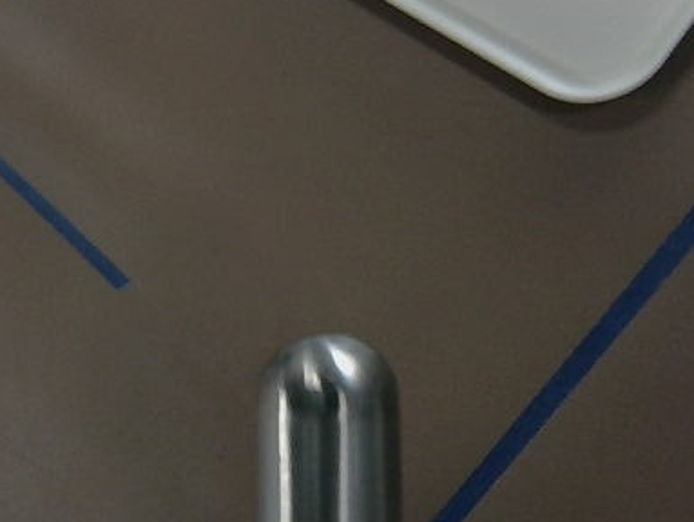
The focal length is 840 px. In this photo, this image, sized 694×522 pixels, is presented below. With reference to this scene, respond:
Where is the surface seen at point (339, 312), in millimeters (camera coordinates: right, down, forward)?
(-4, 25, 413)

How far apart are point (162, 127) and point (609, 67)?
0.762 ft

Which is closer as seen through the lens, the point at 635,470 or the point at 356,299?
the point at 635,470

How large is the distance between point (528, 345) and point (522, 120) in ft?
0.330

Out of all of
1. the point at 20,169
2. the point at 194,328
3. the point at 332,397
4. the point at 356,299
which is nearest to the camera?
the point at 332,397

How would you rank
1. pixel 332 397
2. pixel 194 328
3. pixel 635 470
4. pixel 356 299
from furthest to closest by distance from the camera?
1. pixel 194 328
2. pixel 356 299
3. pixel 635 470
4. pixel 332 397

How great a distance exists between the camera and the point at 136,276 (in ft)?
1.502

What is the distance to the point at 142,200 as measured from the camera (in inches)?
18.13

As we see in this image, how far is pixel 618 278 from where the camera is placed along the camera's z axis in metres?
0.368

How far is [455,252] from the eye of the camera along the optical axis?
0.394 meters

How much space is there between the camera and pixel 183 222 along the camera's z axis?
0.449m

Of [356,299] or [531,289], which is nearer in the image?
[531,289]

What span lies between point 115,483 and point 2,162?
0.675 ft

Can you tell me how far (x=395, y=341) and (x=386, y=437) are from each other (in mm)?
277

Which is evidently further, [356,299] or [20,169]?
[20,169]

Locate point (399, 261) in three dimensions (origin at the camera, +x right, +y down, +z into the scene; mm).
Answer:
(25, 0, 404)

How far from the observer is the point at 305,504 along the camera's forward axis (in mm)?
118

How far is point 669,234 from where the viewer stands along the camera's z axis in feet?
1.188

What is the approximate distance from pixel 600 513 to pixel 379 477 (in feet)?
0.894

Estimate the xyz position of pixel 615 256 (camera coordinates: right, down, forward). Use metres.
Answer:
(0.113, -0.002, 0.369)

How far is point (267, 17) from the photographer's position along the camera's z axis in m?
0.440

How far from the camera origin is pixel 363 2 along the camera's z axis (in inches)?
16.56

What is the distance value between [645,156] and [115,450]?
0.305 metres
